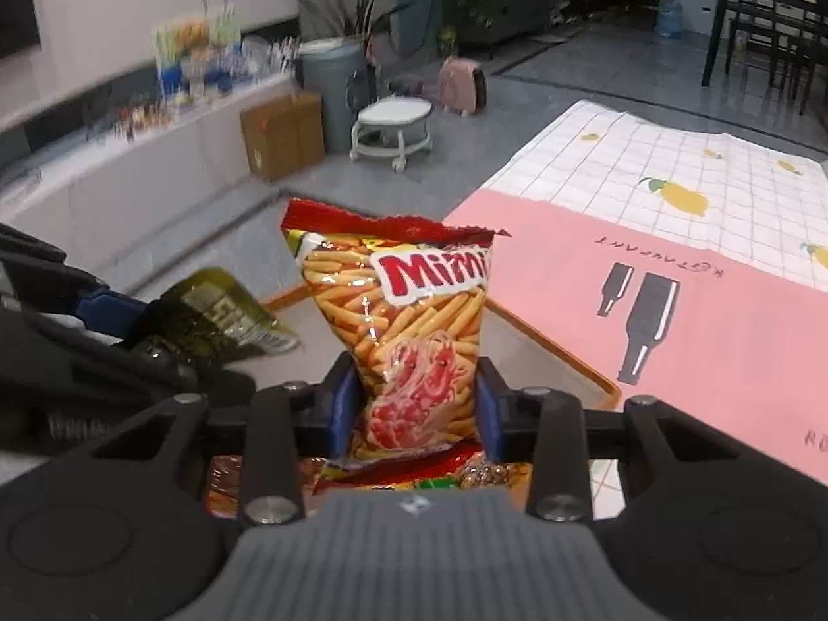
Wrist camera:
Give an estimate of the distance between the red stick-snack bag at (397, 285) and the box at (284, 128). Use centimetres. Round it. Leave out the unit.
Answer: 143
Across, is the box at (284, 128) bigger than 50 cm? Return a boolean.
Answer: False
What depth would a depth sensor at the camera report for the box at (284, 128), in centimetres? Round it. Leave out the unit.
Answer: 143
